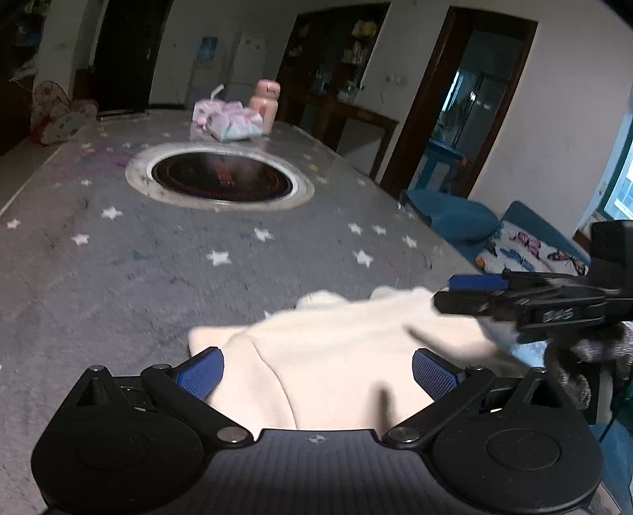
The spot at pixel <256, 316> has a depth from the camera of 22 cm.
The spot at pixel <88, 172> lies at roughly 33 cm from the camera.
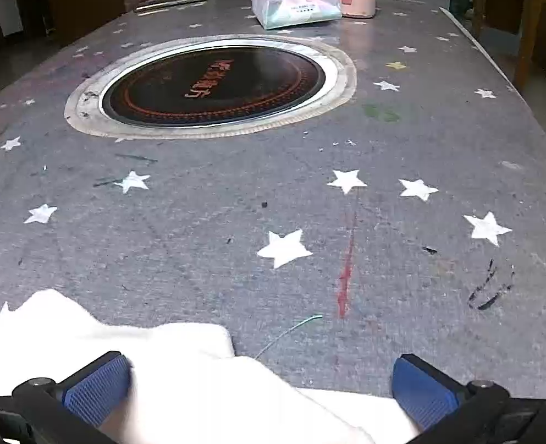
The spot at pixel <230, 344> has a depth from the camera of 17 cm.
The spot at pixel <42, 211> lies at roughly 25 cm from the camera.
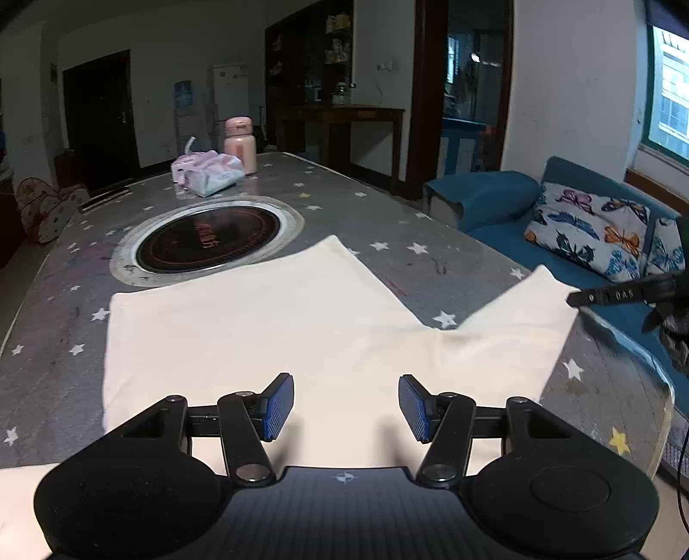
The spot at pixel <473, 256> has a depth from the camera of 40 cm.
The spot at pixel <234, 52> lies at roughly 336 cm from the camera.
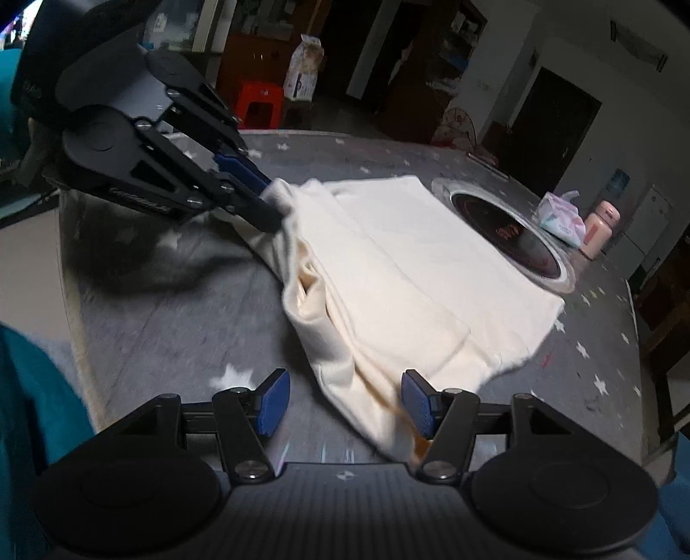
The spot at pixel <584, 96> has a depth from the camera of 289 cm.
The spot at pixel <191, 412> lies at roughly 8 cm from the camera.
